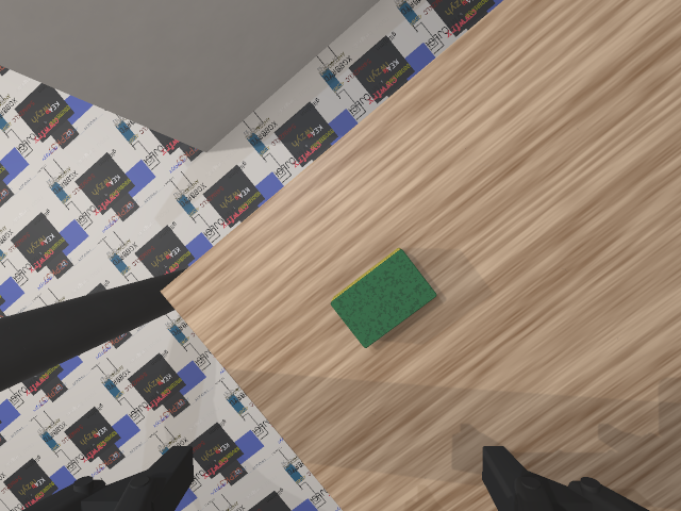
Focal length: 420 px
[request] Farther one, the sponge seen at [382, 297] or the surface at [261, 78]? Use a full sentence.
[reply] Of the sponge seen at [382, 297] and the surface at [261, 78], the one sitting further away is the surface at [261, 78].
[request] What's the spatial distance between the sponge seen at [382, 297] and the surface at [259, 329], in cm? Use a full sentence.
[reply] A straight line from the sponge seen at [382, 297] to the surface at [259, 329] would be 14.1 centimeters long.
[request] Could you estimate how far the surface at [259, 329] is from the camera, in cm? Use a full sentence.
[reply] The camera is separated from the surface at [259, 329] by 45.5 centimeters.
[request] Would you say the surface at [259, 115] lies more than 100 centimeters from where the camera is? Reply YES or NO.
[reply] YES
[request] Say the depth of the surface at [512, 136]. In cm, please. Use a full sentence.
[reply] The surface at [512, 136] is at a depth of 42.3 centimeters.
